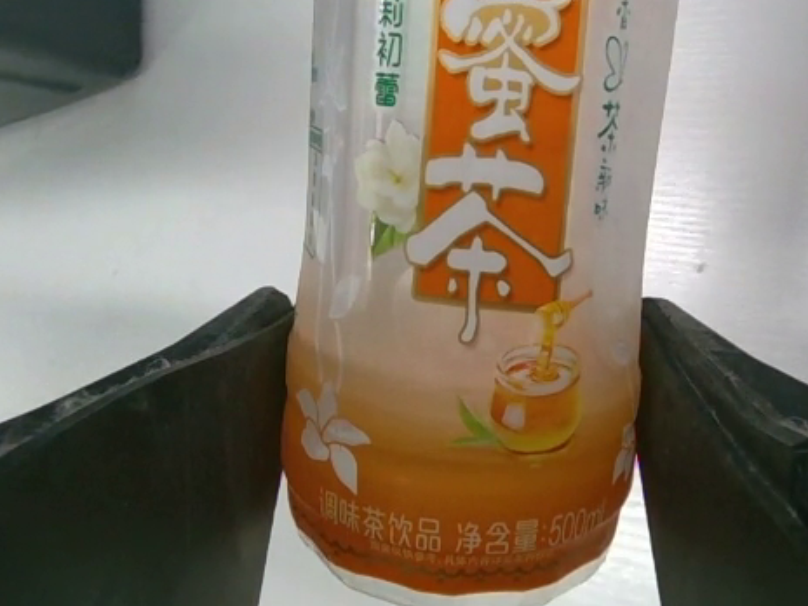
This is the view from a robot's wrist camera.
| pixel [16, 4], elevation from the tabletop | 8.6cm. |
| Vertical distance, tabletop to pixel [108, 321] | 0.0cm. |
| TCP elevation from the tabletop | 17.3cm. |
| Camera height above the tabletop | 30.6cm. |
